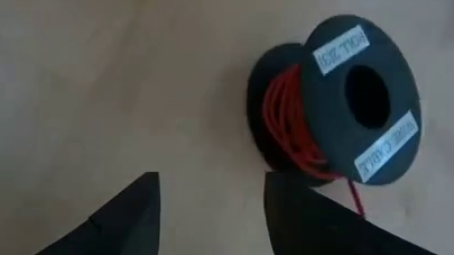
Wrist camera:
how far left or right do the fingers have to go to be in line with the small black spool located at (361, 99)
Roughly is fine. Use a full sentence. Measured sideways from the fingers, the position of the small black spool located at (361, 99) is 6 cm right.
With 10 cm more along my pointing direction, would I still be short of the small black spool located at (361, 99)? no
